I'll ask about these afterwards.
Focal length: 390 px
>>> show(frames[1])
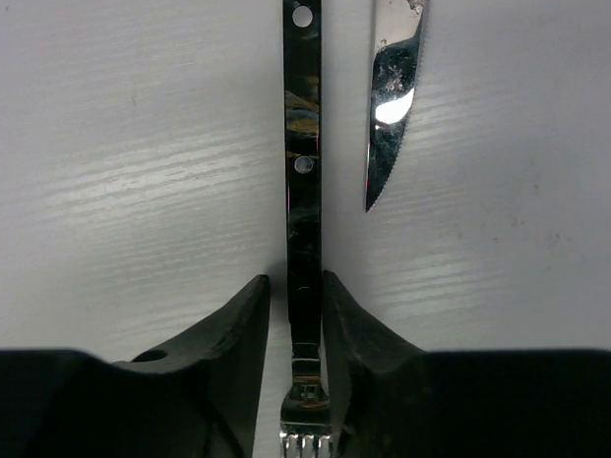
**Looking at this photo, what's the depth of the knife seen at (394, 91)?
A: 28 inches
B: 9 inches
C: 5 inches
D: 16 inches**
C

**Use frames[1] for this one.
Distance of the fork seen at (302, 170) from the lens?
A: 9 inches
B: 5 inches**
B

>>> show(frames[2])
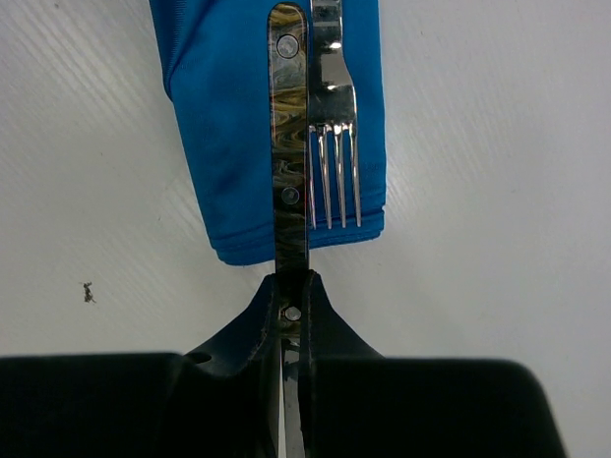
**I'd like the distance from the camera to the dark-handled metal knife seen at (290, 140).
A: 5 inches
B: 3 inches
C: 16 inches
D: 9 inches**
A

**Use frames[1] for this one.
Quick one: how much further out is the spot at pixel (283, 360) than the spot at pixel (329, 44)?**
1 inch.

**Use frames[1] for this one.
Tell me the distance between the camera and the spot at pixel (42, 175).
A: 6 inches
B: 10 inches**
A

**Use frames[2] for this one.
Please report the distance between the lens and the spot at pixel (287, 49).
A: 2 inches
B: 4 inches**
B

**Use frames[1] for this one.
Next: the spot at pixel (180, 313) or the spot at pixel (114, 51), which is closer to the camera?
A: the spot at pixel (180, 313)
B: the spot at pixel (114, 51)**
B

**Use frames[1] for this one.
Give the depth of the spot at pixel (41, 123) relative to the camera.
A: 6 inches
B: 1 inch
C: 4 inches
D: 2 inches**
A

